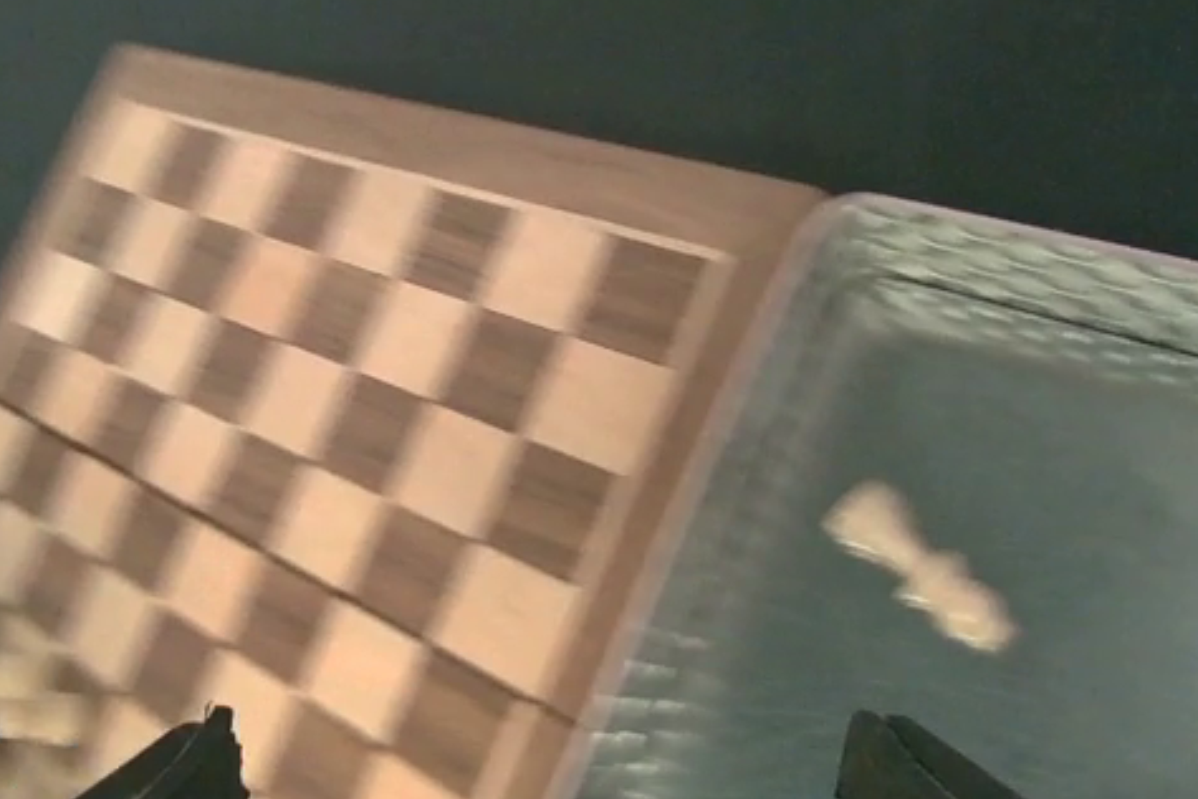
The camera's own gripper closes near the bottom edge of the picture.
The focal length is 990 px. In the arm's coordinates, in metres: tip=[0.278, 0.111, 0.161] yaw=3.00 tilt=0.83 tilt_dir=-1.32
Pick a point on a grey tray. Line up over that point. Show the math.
Grey tray: pixel (1098, 423)
Where the gripper would land: (798, 749)
Offset right in the picture ≈ 0.072 m
Offset up in the picture ≈ 0.070 m
Picture right, in the arm's axes = (cos(yaw), sin(yaw)) = (cos(3.00), sin(3.00)) = (-0.990, 0.141)
Picture up, in the arm's axes = (-sin(yaw), cos(yaw)) = (-0.141, -0.990)
Move = offset right * picture right + offset up * picture up = 0.072 * (-0.990, 0.141) + 0.070 * (-0.141, -0.990) = (-0.081, -0.059) m
Target = tip + move = (0.278, 0.111) + (-0.081, -0.059) = (0.197, 0.052) m
Length of the move = sqrt((-0.081)^2 + (-0.059)^2) = 0.100 m
Lined up to begin with (within 0.02 m)? 0.100 >= 0.02, so no
